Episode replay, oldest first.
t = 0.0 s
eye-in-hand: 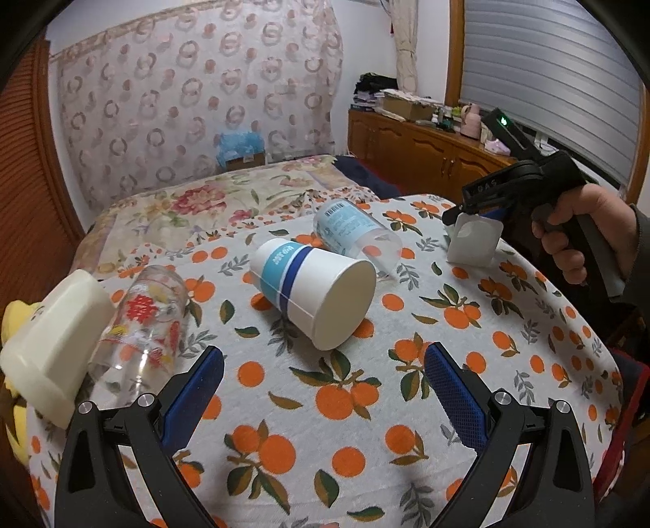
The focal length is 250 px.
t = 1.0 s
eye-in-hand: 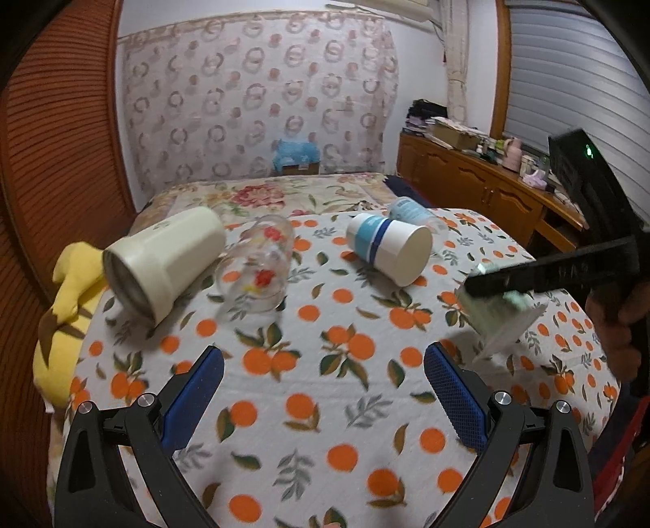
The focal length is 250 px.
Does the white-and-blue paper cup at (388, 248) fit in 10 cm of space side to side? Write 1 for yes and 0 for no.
1

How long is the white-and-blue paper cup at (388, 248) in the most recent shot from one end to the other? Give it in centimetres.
It comes to about 10.1 cm.

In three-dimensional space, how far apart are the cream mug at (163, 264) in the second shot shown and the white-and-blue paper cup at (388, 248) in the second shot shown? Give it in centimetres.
About 21.6 cm.

